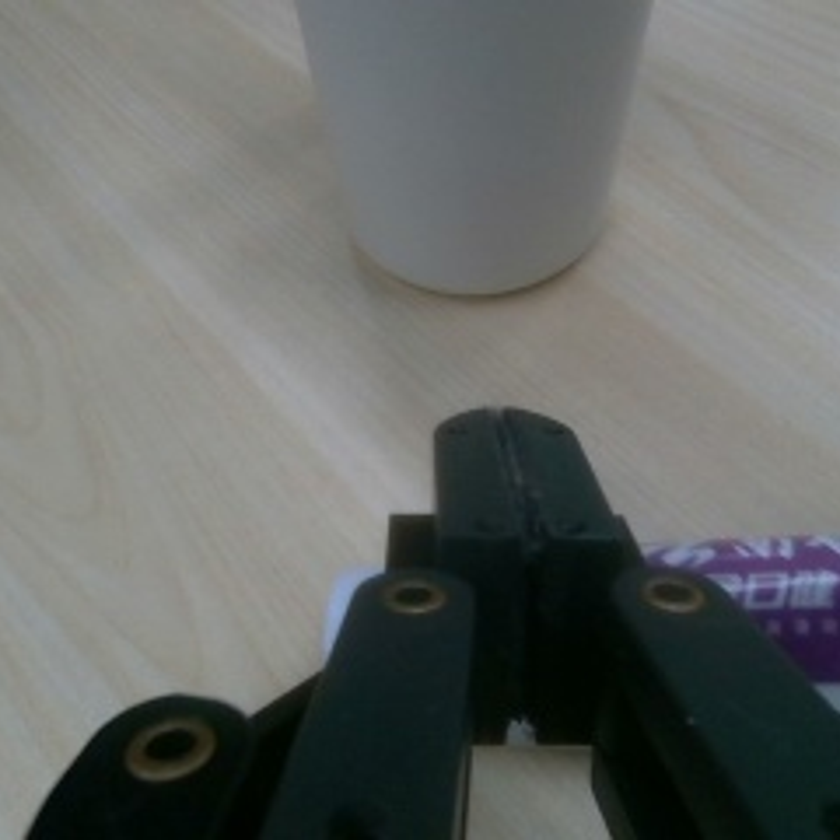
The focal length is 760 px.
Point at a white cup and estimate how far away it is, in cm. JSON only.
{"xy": [474, 89], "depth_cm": 13.6}
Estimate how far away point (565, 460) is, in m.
0.094
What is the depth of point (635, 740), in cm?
6.8
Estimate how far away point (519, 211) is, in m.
0.164
